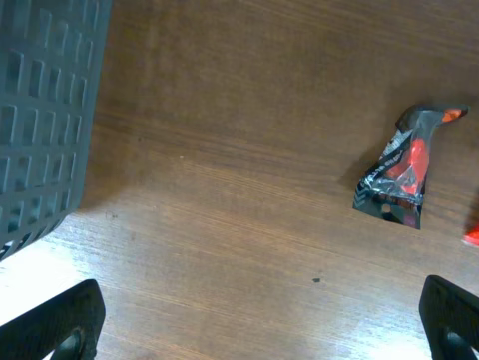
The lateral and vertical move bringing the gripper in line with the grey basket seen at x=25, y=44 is 17 centimetres left and 6 centimetres up.
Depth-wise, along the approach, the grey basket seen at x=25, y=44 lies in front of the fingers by 17 centimetres.
